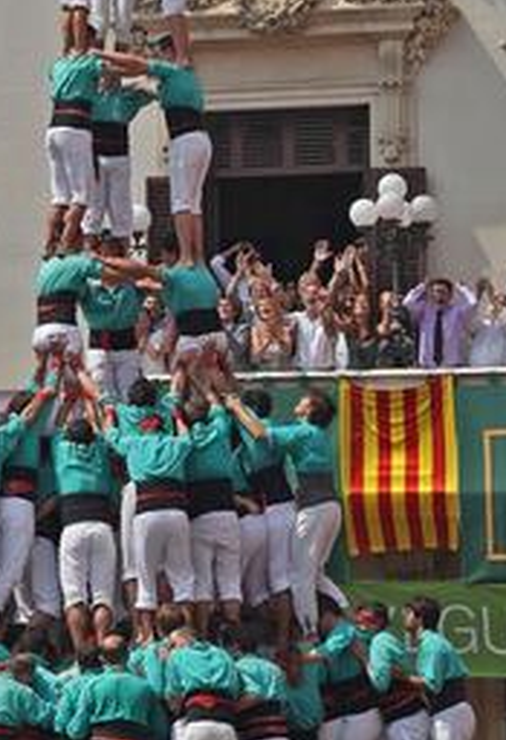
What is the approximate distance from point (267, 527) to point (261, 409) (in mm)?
762

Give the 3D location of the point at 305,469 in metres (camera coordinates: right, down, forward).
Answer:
(0.33, 0.63, 19.15)

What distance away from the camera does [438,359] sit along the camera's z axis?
1020 inches

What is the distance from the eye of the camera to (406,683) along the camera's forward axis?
19109 millimetres

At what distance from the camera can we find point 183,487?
18.4 metres

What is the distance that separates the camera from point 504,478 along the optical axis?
2540 cm

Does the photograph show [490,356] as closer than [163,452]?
No

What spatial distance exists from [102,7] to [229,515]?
13.2ft

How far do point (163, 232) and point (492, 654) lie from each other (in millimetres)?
5272

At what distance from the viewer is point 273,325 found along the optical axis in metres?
26.1

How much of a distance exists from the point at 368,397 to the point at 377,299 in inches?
52.7

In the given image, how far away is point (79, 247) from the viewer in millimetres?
19794

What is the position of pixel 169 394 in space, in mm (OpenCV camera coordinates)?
(-533, 156, 19169)

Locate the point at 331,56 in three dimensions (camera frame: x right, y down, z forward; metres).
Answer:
(0.73, -2.92, 27.98)

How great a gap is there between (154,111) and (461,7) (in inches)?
120

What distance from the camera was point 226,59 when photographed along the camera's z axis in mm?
28120

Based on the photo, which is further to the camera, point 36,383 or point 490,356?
point 490,356

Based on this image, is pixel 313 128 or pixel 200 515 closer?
pixel 200 515

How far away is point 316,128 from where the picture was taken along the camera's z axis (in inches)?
1112

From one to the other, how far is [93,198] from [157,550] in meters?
2.85

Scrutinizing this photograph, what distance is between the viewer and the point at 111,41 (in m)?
21.8
